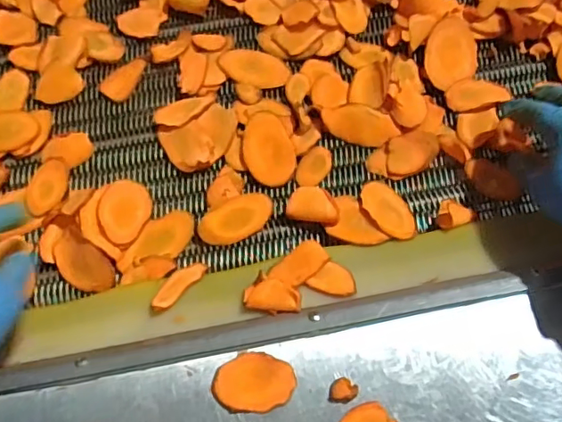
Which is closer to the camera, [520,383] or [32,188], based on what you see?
[520,383]

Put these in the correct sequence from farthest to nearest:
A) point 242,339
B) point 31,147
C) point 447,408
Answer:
point 31,147, point 242,339, point 447,408

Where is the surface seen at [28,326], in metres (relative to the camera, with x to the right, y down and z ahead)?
(-0.188, 0.087, 0.423)

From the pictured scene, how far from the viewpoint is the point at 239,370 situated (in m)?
0.36

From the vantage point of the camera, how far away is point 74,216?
472 millimetres

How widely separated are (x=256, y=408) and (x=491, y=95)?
0.34 metres

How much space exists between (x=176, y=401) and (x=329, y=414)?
0.10 meters

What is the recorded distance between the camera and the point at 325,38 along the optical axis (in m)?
0.54

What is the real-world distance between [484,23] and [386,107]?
14.1cm

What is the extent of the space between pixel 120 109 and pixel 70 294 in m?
0.18

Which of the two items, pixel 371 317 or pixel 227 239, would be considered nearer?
pixel 371 317

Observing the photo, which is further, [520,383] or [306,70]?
[306,70]

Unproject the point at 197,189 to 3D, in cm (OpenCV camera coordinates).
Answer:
(-7.3, -1.9, 49.0)

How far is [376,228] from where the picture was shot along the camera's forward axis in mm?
444

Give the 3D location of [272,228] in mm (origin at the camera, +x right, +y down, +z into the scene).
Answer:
(-6, 15, 463)

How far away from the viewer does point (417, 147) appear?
473 millimetres

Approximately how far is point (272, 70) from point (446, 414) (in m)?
0.34

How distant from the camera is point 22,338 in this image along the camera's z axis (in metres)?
0.41

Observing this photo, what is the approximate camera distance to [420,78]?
1.685 feet

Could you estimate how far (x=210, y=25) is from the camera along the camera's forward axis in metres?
0.56

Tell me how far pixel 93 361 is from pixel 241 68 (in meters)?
0.30

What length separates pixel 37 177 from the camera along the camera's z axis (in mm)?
499

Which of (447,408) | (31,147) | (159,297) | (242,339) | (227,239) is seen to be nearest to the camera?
(447,408)
